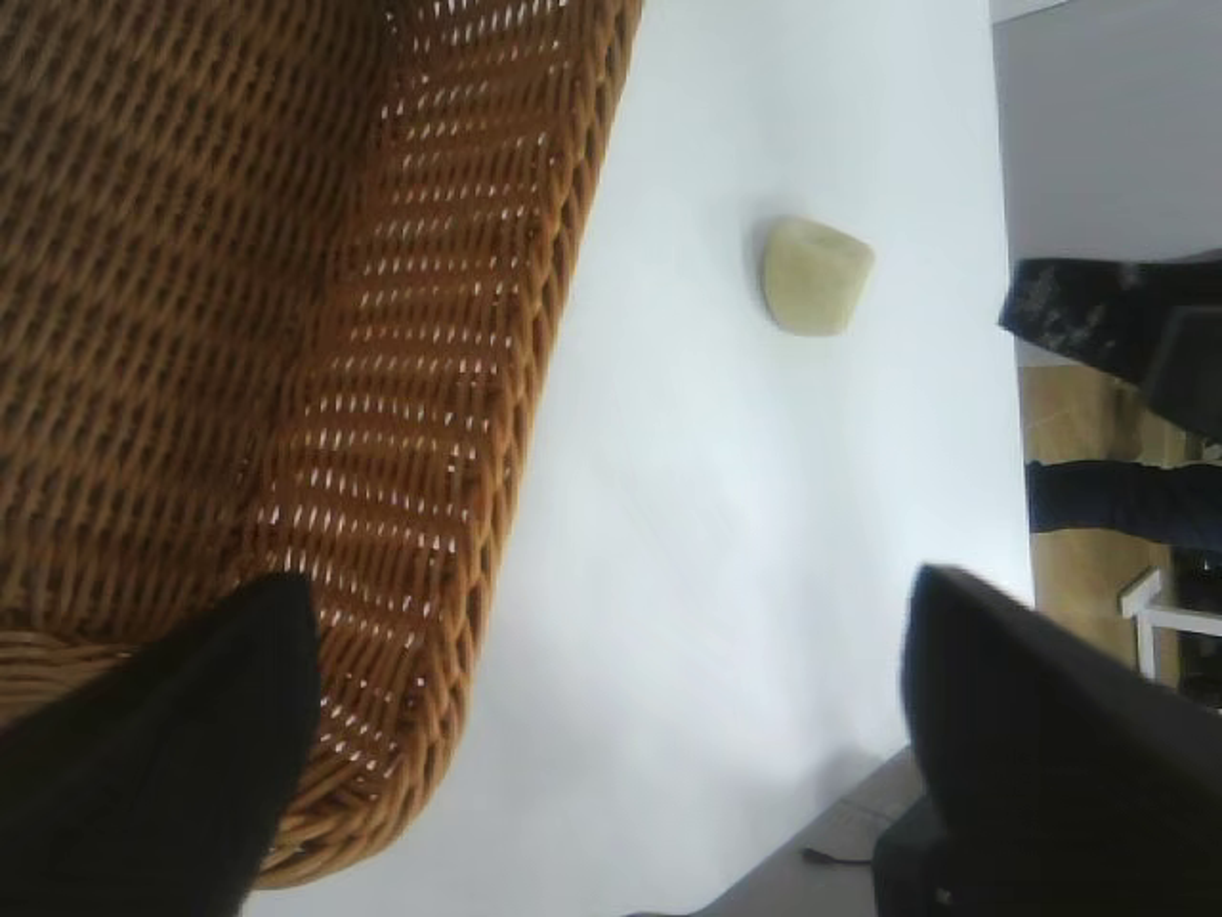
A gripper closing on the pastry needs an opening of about 0.05 meters.
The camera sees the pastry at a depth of 0.48 meters.
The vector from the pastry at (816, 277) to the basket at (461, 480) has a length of 0.28 meters.
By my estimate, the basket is 0.25 meters from the camera.
